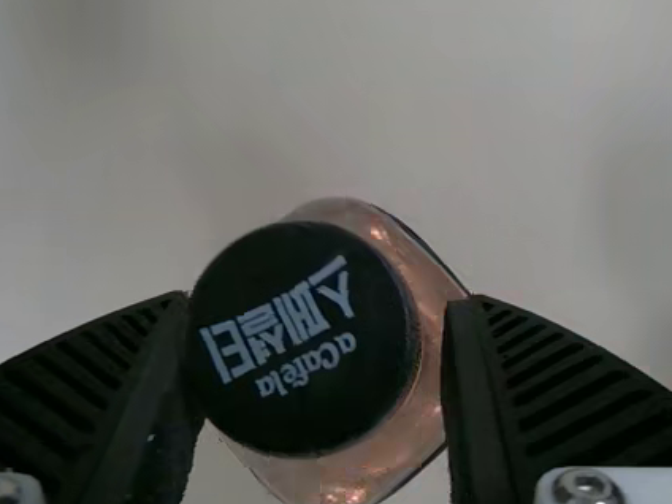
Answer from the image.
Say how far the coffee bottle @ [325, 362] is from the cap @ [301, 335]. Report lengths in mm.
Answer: 6
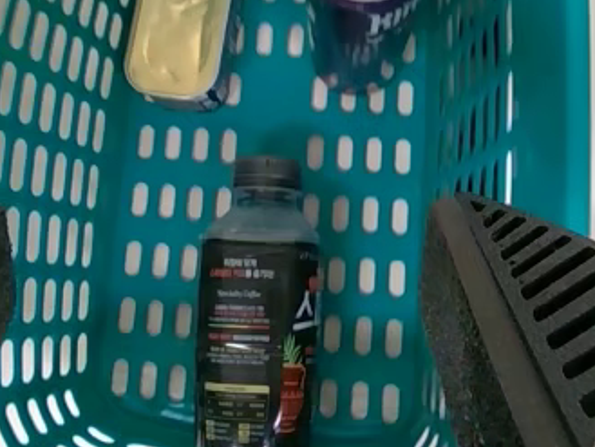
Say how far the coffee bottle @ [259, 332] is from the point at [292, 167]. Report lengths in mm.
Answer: 92
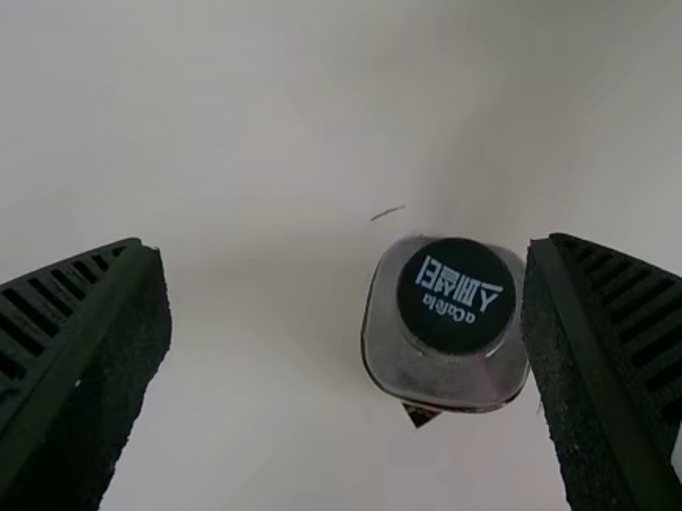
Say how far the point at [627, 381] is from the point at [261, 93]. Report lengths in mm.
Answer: 364
